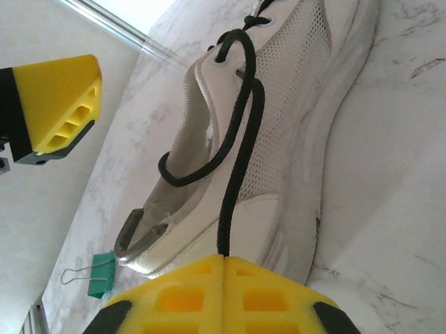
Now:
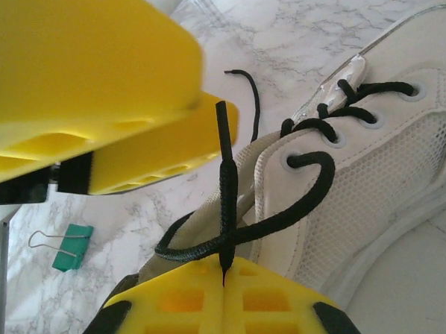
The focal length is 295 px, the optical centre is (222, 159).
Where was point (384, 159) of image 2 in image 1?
[281, 37]
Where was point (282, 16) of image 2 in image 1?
[216, 21]
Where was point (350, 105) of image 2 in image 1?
[255, 22]
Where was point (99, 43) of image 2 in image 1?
out of view
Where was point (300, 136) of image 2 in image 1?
[221, 45]
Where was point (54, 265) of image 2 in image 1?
[89, 293]
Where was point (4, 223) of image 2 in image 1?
[36, 304]
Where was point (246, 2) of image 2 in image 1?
[187, 27]
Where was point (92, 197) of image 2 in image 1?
[108, 232]
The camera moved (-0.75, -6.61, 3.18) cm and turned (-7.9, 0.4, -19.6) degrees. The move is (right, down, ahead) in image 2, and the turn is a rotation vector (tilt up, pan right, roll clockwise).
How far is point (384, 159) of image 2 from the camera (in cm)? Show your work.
Match in image 1: (281, 37)
Lens distortion: small
Without the rotation = (281, 37) rotated by (7.9, -0.4, 19.6) degrees = (330, 16)
Shift in y = 16 - 159 = -143 px
Pixels from centre = 16 - 159 = -143 px
Depth = (focal length * move down - pixels from centre * move ahead) / shift = (295 * (-6.61) - (-143) * 3.18) / (-143) = (-1949.95 - (-454.74)) / (-143) = -1495.21 / (-143) = 10.5 cm
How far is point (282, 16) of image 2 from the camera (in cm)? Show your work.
Match in image 1: (216, 21)
Lens distortion: small
Without the rotation = (216, 21) rotated by (7.9, -0.4, 19.6) degrees = (271, -25)
Shift in y = -25 - 16 = -41 px
Pixels from centre = -25 - 159 = -184 px
Depth = (focal length * move down - pixels from centre * move ahead) / shift = (295 * (-6.61) - (-184) * 3.18) / (-41) = (-1949.95 - (-585.12)) / (-41) = -1364.83 / (-41) = 33.3 cm
